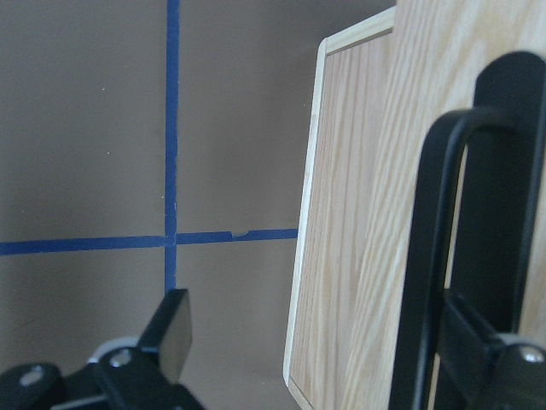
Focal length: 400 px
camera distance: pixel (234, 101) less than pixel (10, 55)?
no
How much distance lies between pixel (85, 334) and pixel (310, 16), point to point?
333 mm
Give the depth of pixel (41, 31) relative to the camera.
284 mm
